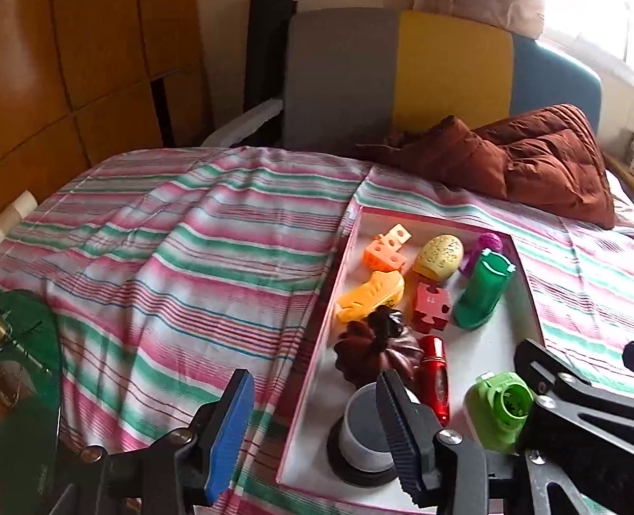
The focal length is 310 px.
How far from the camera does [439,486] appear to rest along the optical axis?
0.057 metres

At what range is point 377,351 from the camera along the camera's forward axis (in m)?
0.200

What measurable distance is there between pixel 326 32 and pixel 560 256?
95.6cm

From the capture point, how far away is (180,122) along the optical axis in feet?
3.853

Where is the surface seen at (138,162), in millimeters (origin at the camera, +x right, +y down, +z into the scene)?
(-408, -231, 618)

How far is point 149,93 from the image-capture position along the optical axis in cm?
95.5

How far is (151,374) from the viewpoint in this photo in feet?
0.747

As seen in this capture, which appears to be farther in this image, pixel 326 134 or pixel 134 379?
pixel 326 134

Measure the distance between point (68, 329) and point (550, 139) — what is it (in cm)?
87.4

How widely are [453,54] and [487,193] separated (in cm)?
64.4

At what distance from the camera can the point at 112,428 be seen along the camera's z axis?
0.184m

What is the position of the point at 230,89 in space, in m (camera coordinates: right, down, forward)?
(-0.405, -0.813, 1.302)

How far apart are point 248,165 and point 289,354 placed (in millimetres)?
388

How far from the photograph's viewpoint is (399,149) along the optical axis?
476 millimetres

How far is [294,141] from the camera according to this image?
1075 mm

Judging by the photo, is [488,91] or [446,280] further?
[488,91]

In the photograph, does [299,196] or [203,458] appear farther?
[299,196]

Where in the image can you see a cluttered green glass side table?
(17, 370)
